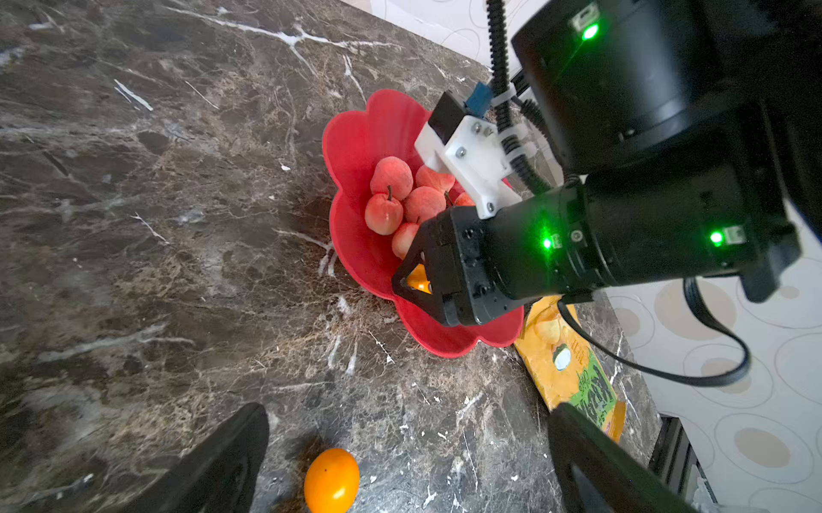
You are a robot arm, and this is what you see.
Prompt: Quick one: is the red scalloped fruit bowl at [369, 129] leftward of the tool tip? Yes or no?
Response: yes

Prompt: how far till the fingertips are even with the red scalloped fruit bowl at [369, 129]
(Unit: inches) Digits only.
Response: 9

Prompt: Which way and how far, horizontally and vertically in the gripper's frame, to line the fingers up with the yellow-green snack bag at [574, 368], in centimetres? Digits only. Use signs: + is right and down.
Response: (+21, +20)

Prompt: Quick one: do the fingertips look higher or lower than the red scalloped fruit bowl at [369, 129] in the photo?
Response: lower

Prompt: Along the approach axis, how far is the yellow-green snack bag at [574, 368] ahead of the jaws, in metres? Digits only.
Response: 0.20

